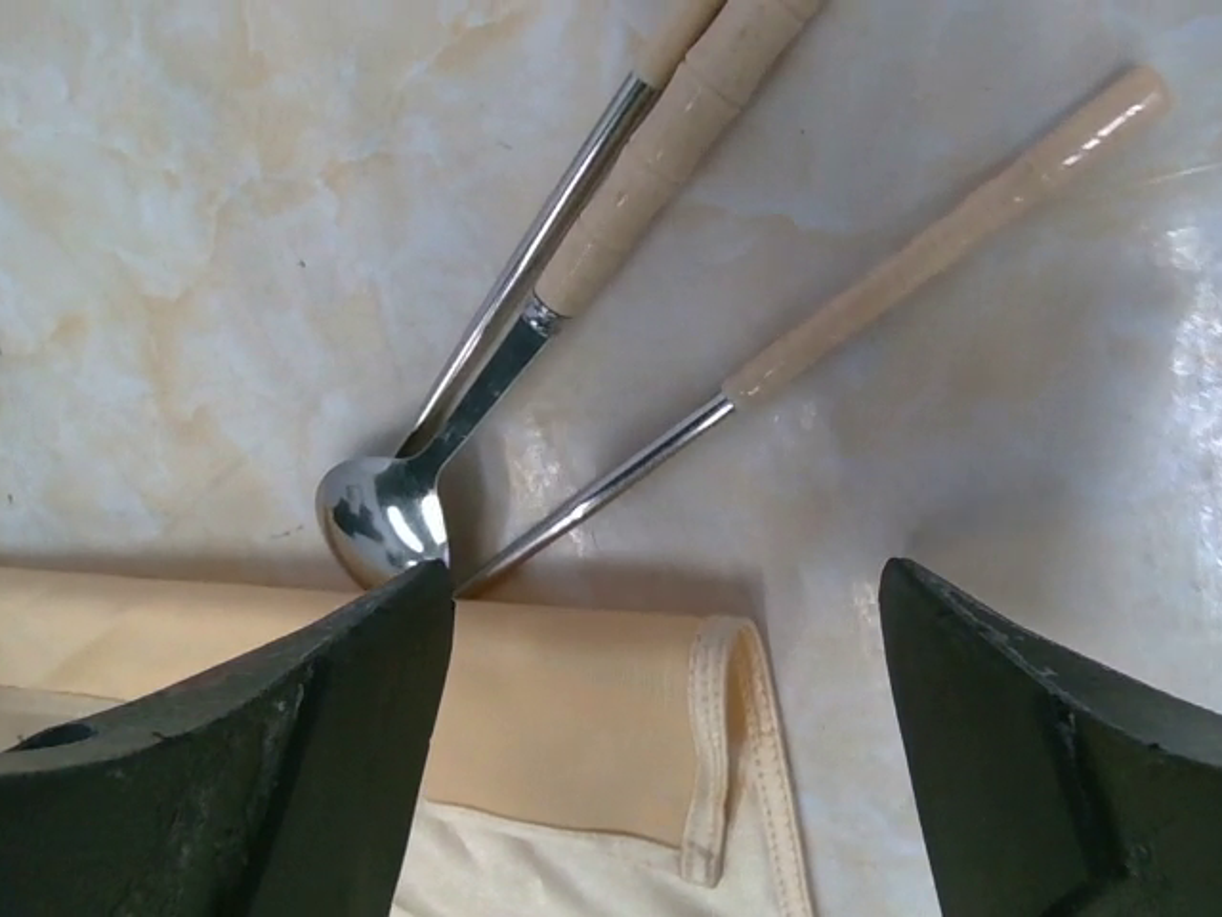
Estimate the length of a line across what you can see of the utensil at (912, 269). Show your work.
Actual size ≈ 12.7 cm
Opposite edges: (574, 526), (1161, 80)
Size in pixels = √((1161 - 574)² + (526 - 80)²) = 737 px
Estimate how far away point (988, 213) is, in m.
0.130
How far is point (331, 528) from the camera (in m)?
0.193
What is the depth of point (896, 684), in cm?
14.0
